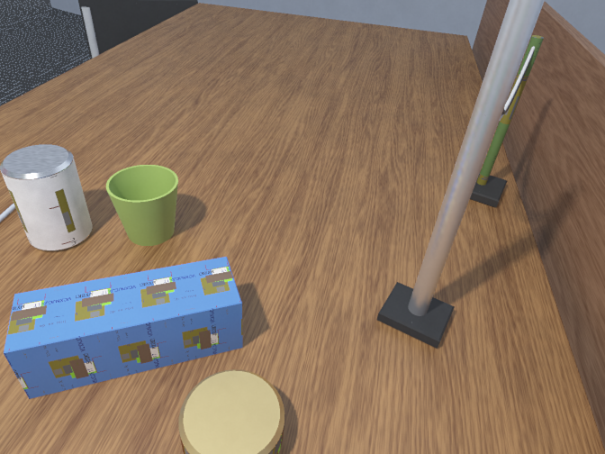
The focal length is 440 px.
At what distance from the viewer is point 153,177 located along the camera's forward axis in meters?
0.566

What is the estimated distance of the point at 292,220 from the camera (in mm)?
617

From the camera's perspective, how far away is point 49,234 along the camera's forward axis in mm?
512

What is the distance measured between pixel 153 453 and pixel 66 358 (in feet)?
0.355

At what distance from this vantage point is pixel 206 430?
0.341m

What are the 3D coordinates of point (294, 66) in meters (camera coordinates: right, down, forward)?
(-0.021, -0.411, 1.126)

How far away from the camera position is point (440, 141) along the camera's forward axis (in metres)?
0.846

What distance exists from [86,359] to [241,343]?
140 millimetres

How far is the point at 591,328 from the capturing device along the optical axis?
50.2 cm

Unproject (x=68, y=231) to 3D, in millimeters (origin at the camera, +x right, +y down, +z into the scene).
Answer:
(-280, 6, 522)

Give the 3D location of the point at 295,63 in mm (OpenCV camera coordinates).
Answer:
(-19, -424, 1143)

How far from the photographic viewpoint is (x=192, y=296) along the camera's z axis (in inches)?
15.88

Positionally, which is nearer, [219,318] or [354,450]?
[354,450]

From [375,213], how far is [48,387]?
452 mm

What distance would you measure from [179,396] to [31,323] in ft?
0.462

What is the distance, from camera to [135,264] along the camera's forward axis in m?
0.525

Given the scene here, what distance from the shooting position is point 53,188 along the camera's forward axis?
0.482m

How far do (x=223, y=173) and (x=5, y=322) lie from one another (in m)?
0.360

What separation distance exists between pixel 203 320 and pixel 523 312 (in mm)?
364
